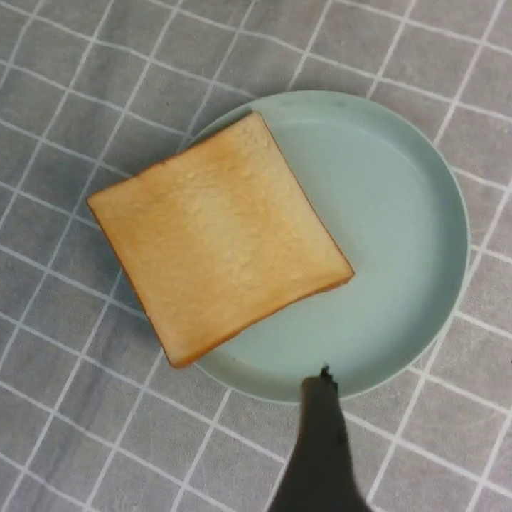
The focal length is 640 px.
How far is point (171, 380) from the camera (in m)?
0.397
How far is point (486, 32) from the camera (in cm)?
39.3
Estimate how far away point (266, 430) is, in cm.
37.8
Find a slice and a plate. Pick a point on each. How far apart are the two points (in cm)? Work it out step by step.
Slice: at (225, 247), depth ≈ 36.6 cm
Plate: at (368, 166), depth ≈ 38.9 cm
Gap in the image plane ≈ 9.9 cm
Depth gap = 38.9 - 36.6 = 2.3 cm
Total distance = sqrt(gap in the image plane^2 + depth gap^2) = sqrt(9.9^2 + 2.3^2) = 10.2 cm
